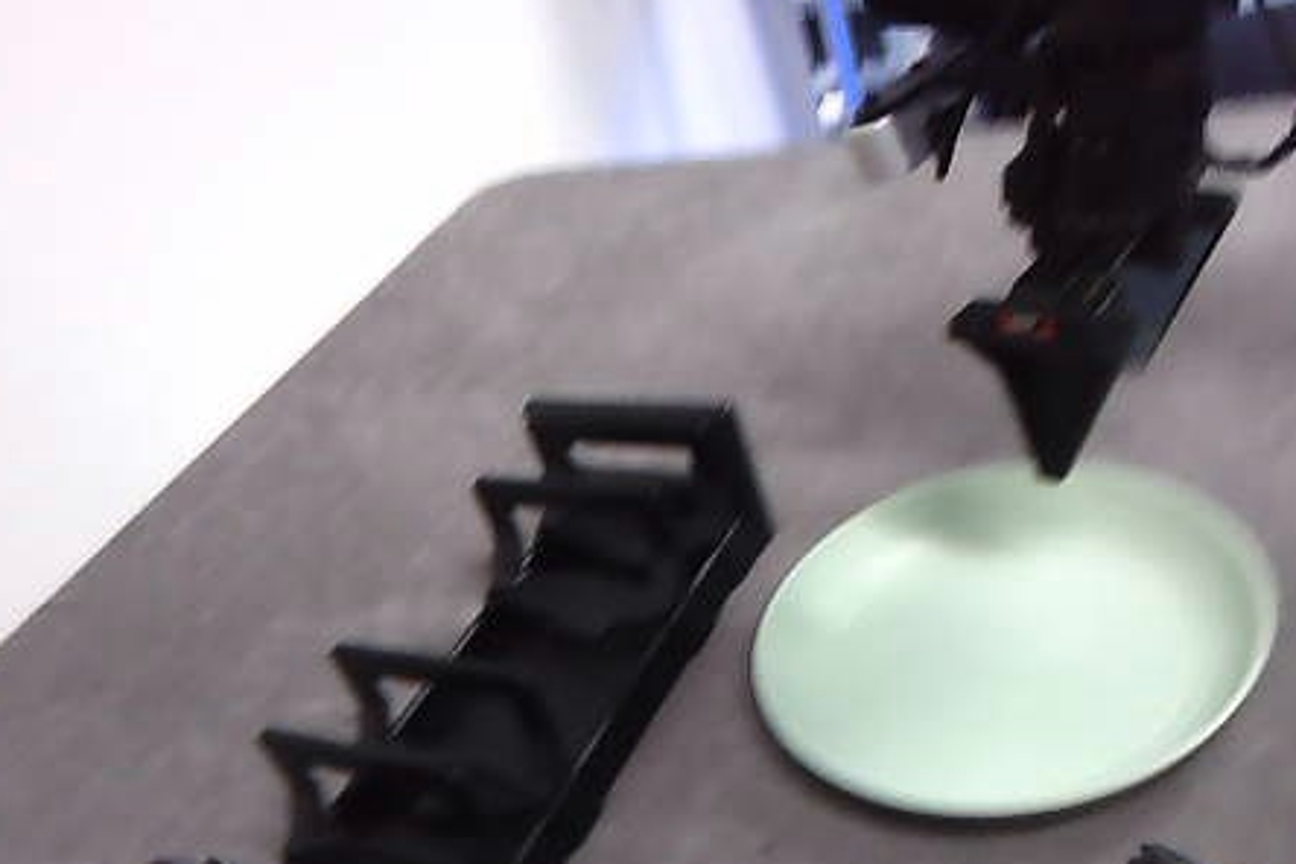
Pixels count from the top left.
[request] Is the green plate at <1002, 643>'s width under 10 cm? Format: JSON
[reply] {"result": false}
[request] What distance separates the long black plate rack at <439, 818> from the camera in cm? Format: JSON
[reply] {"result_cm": 53.5}
